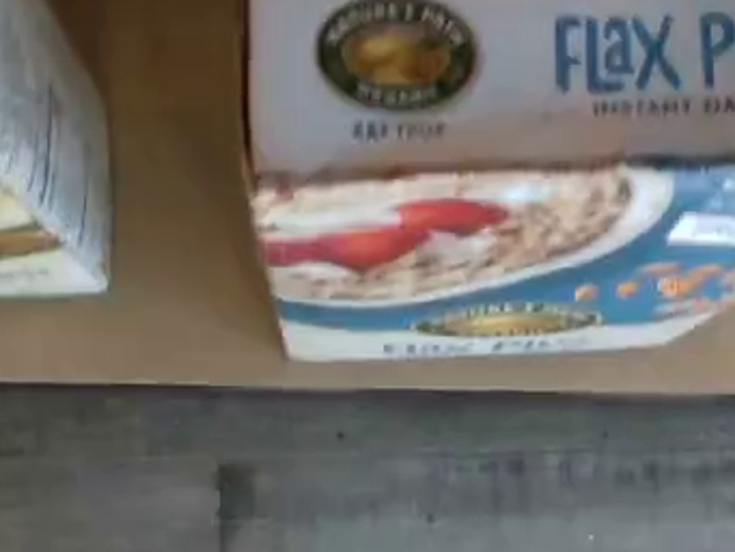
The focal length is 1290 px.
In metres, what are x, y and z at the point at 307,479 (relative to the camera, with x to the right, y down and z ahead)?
(-0.023, 0.078, 0.497)

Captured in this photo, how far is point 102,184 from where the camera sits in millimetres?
412

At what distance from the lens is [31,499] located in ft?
1.620

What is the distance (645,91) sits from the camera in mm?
238

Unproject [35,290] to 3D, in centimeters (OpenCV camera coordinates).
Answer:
(-10.3, 0.4, 40.3)

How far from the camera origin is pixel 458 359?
416 millimetres

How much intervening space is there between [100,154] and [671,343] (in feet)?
0.641

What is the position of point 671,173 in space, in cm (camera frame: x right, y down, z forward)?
(5.5, -1.8, 23.7)

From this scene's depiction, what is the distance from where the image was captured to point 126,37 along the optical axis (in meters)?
0.440

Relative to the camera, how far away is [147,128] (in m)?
0.434

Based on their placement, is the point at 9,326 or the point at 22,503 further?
the point at 22,503

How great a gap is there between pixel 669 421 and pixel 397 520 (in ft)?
0.366

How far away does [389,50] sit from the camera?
23.6 centimetres

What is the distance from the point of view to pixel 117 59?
0.439 meters

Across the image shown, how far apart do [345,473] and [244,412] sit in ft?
0.150

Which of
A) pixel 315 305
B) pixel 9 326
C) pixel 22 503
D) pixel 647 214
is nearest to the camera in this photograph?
pixel 647 214

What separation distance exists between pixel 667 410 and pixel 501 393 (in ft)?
0.210

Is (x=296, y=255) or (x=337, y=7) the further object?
(x=296, y=255)

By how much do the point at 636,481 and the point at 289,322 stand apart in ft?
0.687

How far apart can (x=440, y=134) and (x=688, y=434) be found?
30.3 cm

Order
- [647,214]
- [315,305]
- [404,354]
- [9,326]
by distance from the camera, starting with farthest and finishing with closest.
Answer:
[9,326] > [404,354] > [315,305] > [647,214]

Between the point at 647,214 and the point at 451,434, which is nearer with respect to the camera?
the point at 647,214

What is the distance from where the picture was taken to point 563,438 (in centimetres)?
50.1
